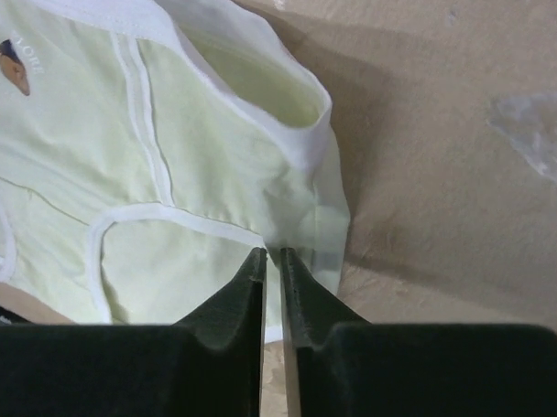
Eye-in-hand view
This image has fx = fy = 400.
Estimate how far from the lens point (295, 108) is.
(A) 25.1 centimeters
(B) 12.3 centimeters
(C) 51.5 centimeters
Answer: (B)
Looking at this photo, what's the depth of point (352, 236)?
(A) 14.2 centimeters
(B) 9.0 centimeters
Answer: (A)
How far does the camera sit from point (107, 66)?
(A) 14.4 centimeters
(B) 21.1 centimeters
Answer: (A)
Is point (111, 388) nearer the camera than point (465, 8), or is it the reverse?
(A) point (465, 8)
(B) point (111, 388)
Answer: (B)
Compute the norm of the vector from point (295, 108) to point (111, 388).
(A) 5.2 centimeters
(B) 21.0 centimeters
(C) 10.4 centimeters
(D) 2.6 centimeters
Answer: (C)
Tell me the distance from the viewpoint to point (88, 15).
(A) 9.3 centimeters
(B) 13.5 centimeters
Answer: (B)
